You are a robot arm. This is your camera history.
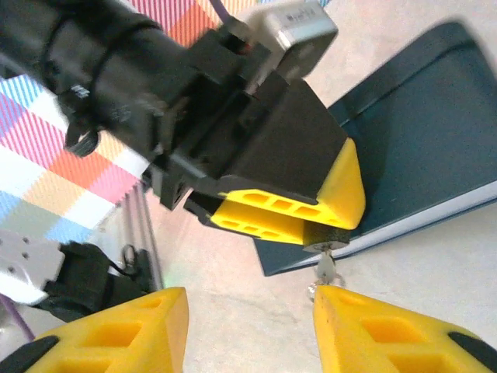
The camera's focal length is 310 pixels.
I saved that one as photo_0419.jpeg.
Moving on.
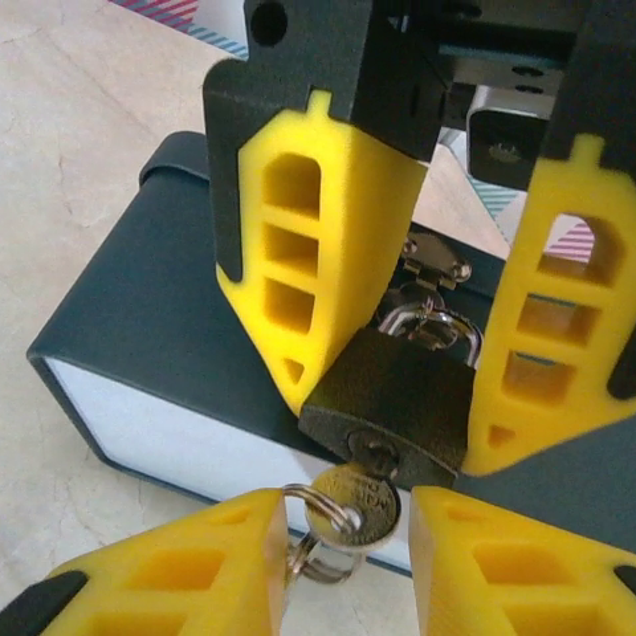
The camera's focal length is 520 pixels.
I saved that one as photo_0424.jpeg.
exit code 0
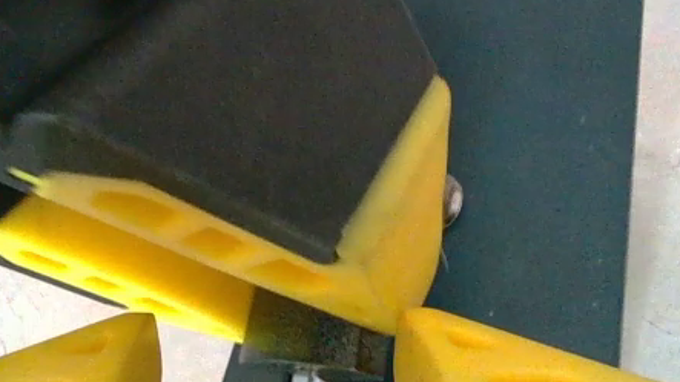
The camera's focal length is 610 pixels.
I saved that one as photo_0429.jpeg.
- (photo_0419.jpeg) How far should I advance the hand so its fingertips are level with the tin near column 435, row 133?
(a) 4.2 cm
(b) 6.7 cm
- (b) 6.7 cm
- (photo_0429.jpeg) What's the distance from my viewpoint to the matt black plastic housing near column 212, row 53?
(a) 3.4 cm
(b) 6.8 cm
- (b) 6.8 cm
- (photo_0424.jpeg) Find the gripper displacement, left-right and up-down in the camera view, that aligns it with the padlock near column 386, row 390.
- Right by 0.7 cm, up by 1.6 cm.
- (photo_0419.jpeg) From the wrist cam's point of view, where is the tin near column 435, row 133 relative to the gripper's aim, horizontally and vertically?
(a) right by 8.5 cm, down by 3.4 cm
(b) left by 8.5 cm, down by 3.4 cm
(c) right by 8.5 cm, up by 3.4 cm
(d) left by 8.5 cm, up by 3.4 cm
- (c) right by 8.5 cm, up by 3.4 cm
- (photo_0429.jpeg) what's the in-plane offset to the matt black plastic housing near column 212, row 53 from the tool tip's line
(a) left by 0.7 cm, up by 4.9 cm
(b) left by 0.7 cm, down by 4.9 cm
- (a) left by 0.7 cm, up by 4.9 cm
